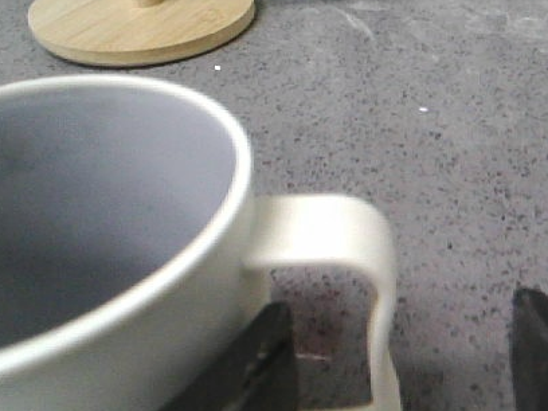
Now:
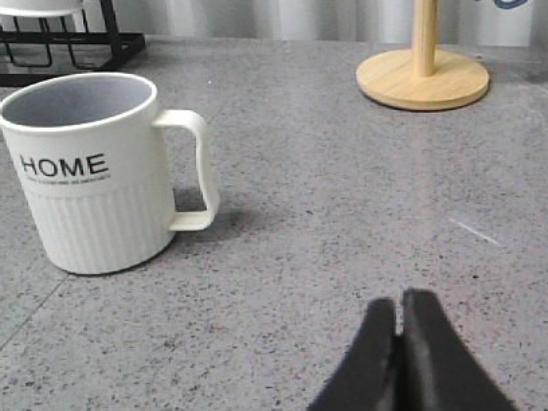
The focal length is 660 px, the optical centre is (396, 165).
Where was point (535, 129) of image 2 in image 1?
[319, 83]
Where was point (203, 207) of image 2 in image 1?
out of view
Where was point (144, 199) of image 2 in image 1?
out of view
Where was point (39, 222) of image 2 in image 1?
out of view
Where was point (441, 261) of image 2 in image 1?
out of view
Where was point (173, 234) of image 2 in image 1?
out of view
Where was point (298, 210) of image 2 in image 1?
out of view
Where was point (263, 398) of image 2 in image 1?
out of view
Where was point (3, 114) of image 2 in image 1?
out of view
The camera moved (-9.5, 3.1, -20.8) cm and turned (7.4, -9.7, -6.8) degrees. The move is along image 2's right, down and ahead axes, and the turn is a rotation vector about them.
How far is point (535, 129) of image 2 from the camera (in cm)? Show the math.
Match in image 1: (319, 83)
Lens distortion: small
With the camera's turn undone = (319, 83) rotated by (-7.4, 9.7, 6.8) degrees = (436, 167)
Shift in x = 436 - 535 = -99 px
Pixels from centre = 436 - 396 = 40 px
Depth = (focal length × move right - pixels from centre × move ahead) / shift = (660 × (-9.5) - 40 × (-20.8)) / (-99) = (-6270 - (-832)) / (-99) = -5438 / (-99) = 54.9 cm
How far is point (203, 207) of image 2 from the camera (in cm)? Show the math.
Match in image 1: out of view, so can't triangulate
Depth by eye ≈ 44.6 cm
